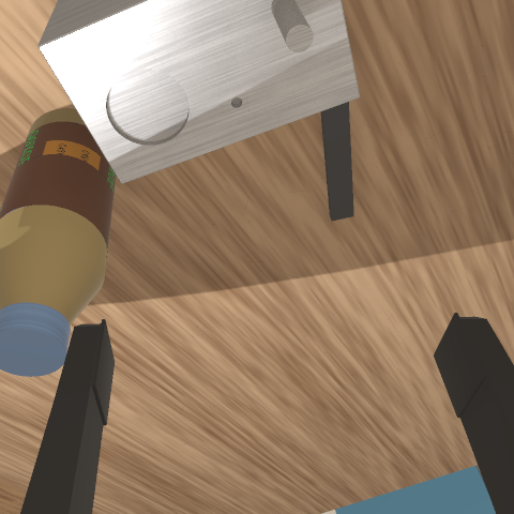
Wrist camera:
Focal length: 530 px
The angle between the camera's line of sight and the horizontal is 46°.
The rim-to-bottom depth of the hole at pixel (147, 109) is 0.3 cm.
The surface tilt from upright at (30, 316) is 0°.
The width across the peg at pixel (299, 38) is 0.9 cm.
